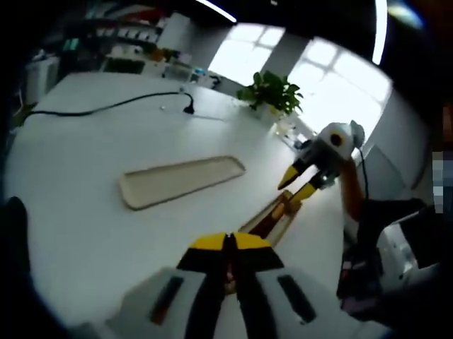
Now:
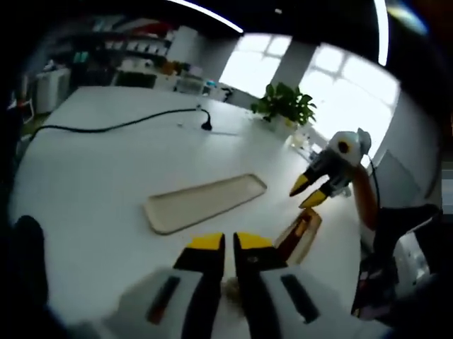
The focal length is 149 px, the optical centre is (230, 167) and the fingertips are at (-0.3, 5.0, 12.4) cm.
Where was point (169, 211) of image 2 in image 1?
[144, 188]
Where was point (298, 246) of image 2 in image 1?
[274, 229]
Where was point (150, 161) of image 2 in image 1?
[129, 141]
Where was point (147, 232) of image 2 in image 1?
[121, 208]
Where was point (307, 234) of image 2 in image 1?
[285, 217]
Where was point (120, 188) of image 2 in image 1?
[99, 166]
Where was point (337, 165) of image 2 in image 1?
[326, 157]
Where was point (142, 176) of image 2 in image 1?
[120, 155]
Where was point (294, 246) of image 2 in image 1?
[270, 230]
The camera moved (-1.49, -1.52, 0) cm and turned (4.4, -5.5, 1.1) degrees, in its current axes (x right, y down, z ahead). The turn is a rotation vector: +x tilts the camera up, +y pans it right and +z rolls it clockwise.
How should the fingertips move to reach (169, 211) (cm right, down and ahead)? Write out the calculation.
Match in image 1: (144, 188)
Lens distortion: too large to triangulate
Depth by eye: about 17.1 cm
Right of the camera: about -7.8 cm
Down from the camera: about 5.6 cm
From the fingertips = (right, down, depth) - fingertips = (-7.8, 5.6, 17.1) - (-0.3, 5.0, 12.4) = (-7.5, 0.6, 4.7) cm
Is that point where the fingertips would close? no
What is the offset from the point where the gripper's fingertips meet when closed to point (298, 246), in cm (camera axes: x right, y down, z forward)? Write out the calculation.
Match in image 1: (274, 229)
Lens distortion: too large to triangulate
Depth by eye: about 19.1 cm
Right of the camera: about 10.6 cm
Down from the camera: about 12.3 cm
From the fingertips = (right, down, depth) - fingertips = (10.6, 12.3, 19.1) - (-0.3, 5.0, 12.4) = (10.9, 7.3, 6.7) cm
Is that point where the fingertips would close? no
